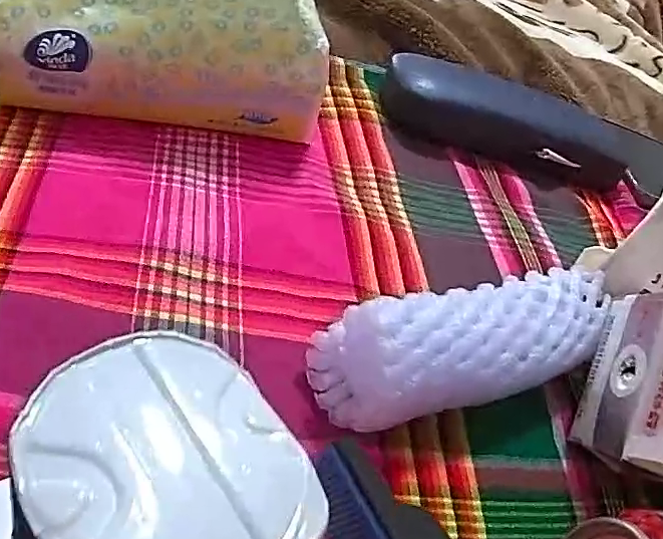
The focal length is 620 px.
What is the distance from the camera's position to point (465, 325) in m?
0.162

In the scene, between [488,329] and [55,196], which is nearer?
[488,329]

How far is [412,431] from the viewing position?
0.566ft

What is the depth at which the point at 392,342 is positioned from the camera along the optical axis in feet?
0.488

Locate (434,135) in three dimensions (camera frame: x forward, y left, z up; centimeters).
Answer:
(29.0, -5.2, 6.3)

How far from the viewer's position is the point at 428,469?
166 mm

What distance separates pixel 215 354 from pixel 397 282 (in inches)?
4.88

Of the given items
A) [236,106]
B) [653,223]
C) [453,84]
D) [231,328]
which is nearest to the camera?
[231,328]

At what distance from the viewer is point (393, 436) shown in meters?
0.169

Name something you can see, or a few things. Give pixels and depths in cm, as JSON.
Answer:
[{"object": "tissue pack", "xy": [151, 35], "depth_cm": 20.8}, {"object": "dark case", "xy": [504, 123], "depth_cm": 29.2}, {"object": "yogurt cup", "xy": [162, 503], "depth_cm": 7.7}]

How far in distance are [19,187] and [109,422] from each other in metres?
0.139

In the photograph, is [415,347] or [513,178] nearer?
[415,347]

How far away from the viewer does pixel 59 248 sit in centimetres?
17.5

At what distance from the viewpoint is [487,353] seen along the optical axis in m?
0.164

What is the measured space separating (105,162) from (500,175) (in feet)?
0.603

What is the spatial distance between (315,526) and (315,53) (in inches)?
7.35

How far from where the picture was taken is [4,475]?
122 millimetres

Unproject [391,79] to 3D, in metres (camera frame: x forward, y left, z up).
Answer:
(0.288, -0.032, 0.090)
